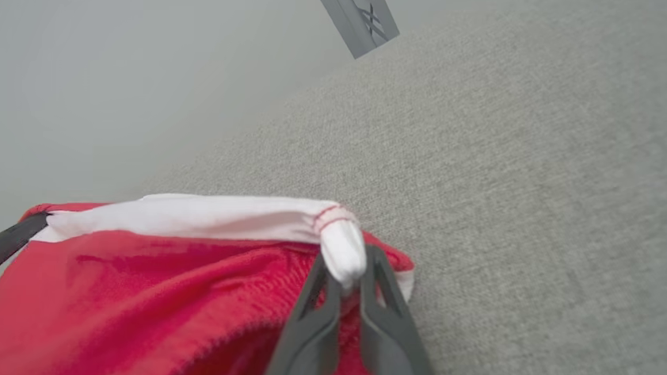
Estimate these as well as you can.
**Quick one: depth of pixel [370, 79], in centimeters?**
23.1

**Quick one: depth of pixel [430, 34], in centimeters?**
23.1

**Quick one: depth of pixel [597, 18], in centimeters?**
15.6

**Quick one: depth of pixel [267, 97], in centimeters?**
61.4

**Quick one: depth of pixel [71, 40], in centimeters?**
56.2

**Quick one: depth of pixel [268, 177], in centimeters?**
20.4

